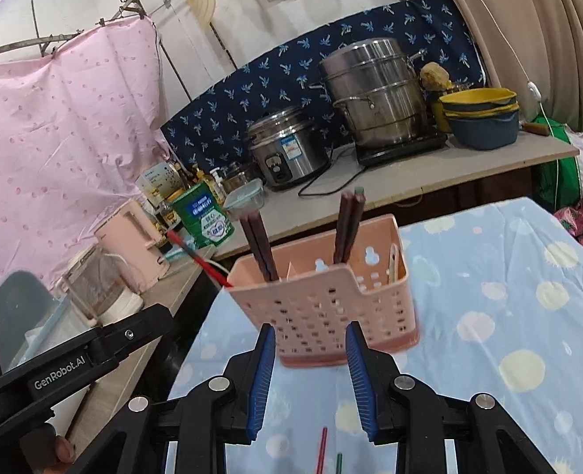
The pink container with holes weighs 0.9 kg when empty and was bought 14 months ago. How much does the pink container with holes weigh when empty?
0.9 kg
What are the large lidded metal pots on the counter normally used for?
Cooking food
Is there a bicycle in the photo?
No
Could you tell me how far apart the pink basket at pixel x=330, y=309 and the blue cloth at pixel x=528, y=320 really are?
around 235 millimetres
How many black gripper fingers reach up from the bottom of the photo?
Two
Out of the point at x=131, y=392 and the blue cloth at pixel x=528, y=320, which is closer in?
the blue cloth at pixel x=528, y=320
